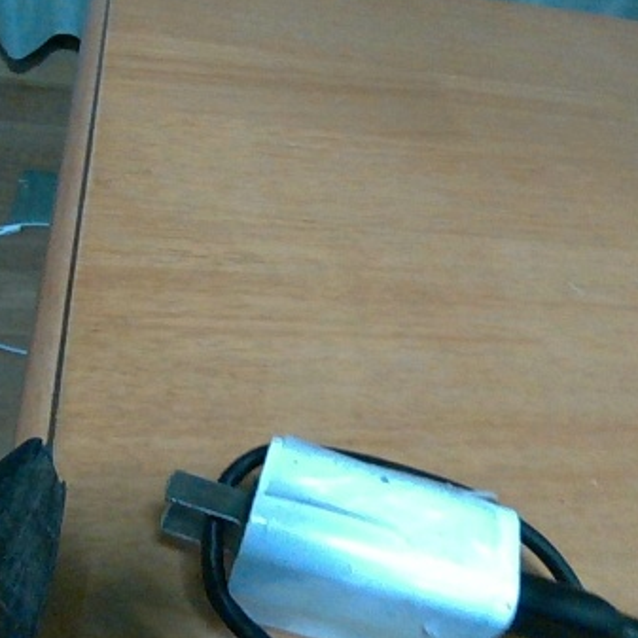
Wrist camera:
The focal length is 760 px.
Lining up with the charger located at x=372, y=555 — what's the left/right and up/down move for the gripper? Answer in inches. right 0.2 in; down 1.2 in
